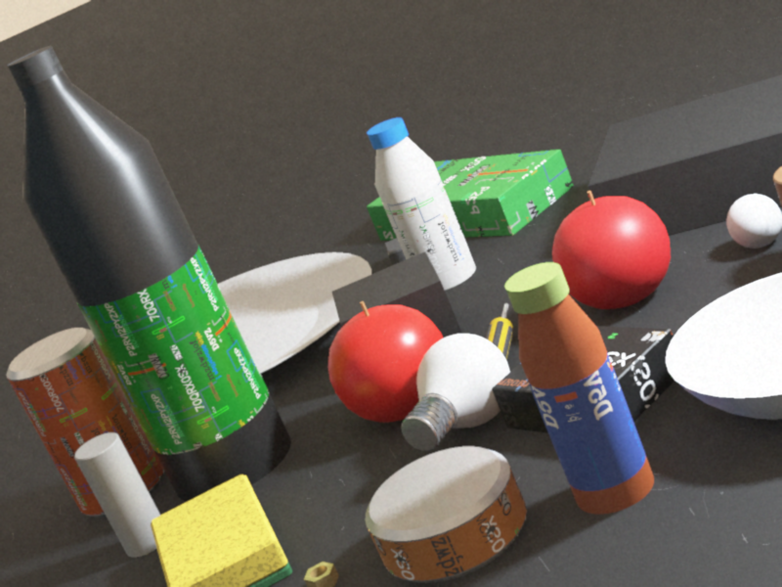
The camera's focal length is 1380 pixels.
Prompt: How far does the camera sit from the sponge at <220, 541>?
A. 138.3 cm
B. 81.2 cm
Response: B. 81.2 cm

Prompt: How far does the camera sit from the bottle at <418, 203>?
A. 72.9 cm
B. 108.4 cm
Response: B. 108.4 cm

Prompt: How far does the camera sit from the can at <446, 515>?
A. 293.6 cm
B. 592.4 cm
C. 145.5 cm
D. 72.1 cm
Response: D. 72.1 cm

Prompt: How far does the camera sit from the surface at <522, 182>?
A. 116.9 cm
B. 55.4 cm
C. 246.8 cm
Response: A. 116.9 cm

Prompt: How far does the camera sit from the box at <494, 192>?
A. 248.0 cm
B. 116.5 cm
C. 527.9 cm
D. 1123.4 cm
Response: B. 116.5 cm

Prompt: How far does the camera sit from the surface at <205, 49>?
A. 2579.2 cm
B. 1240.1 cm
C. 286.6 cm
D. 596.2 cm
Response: C. 286.6 cm

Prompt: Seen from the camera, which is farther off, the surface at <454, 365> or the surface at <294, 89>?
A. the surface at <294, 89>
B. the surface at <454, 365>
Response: A. the surface at <294, 89>

